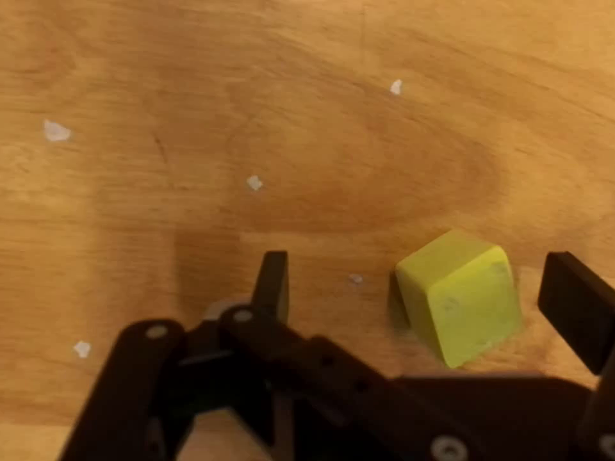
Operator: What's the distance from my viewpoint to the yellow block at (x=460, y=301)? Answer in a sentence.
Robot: Measured from the camera, the yellow block at (x=460, y=301) is 6.1 inches away.
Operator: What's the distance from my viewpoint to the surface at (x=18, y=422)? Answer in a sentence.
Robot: Measured from the camera, the surface at (x=18, y=422) is 6.9 inches away.
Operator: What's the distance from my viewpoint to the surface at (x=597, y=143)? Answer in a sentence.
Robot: Measured from the camera, the surface at (x=597, y=143) is 7.1 inches away.
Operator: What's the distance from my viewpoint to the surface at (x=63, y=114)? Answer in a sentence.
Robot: Measured from the camera, the surface at (x=63, y=114) is 6.3 inches away.
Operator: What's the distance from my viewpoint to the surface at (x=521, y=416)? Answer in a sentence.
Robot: Measured from the camera, the surface at (x=521, y=416) is 3.3 inches away.
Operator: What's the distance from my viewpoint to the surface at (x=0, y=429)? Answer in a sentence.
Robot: Measured from the camera, the surface at (x=0, y=429) is 6.8 inches away.
